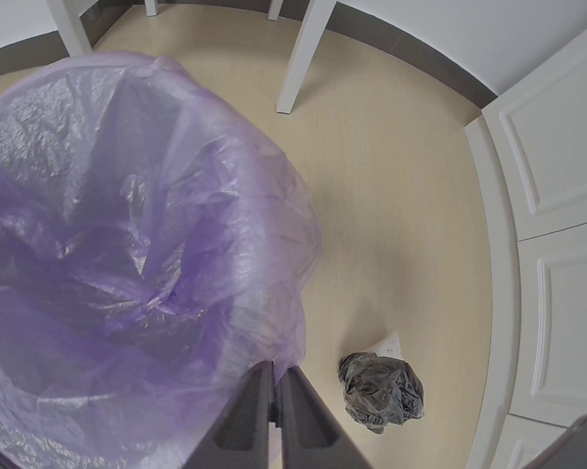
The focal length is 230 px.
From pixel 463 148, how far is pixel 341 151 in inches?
18.17

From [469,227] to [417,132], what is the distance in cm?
26.9

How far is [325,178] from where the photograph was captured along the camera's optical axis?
39.3 centimetres

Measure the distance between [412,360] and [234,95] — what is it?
0.595 meters

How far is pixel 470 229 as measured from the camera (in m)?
0.492

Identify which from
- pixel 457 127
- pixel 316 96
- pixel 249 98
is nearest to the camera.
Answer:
pixel 249 98

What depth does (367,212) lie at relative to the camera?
1.318 feet

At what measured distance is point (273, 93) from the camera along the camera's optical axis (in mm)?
411

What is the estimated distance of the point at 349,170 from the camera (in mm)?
414

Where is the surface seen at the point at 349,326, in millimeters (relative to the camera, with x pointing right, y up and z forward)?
(90, -145, 340)

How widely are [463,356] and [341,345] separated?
1.076 ft

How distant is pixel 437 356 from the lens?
0.378m

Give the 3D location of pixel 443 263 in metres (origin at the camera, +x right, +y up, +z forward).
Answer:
(0.318, -0.057, 0.434)

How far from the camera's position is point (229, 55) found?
41.0cm

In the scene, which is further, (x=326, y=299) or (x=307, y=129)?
(x=307, y=129)

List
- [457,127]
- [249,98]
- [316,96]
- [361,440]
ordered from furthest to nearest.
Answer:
1. [457,127]
2. [316,96]
3. [249,98]
4. [361,440]

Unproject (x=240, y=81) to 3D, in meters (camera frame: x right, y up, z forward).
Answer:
(-0.099, 0.309, 0.397)

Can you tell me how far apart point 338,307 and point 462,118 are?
78.4 centimetres

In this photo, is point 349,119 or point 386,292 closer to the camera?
point 386,292

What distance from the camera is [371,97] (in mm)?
496

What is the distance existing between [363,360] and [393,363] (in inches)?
2.59

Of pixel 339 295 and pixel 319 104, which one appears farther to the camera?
pixel 319 104

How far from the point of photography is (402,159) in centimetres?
46.8
